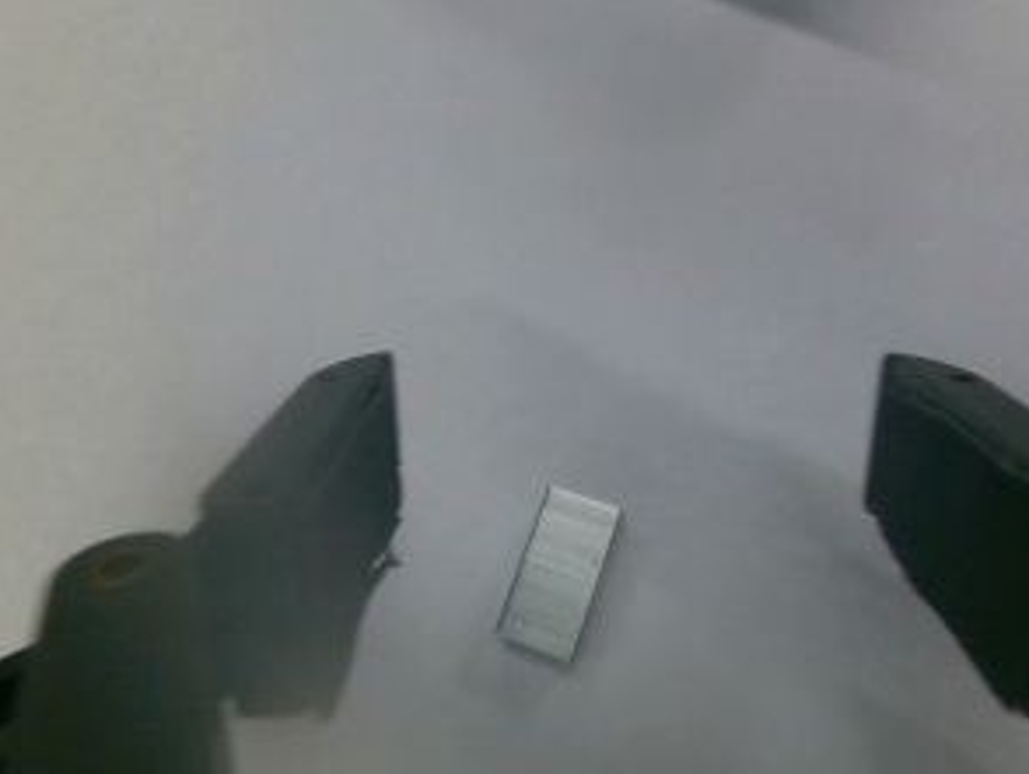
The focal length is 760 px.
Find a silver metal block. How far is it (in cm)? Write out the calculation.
Location: (554, 590)
Opposite edges: (533, 646), (587, 498)
Span in the image = √((587 − 533)² + (646 − 498)²) = 158 px
Real span ≈ 2.5 cm
Depth = focal length × real span ÷ span in the image = 760 × 2.5 ÷ 158 = 12.0 cm
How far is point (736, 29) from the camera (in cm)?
16.4
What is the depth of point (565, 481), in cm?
13.1
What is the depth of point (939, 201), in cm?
14.2
